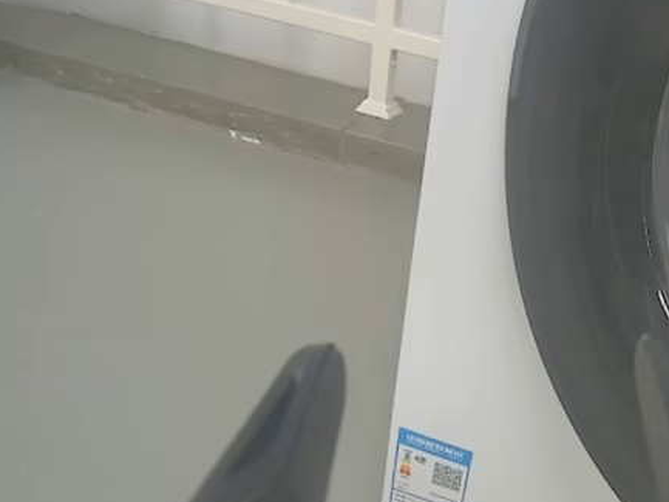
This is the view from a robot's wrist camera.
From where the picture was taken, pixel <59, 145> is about 142.3 cm away.
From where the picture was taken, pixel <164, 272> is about 108.9 cm away.
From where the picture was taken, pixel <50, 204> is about 124.1 cm away.
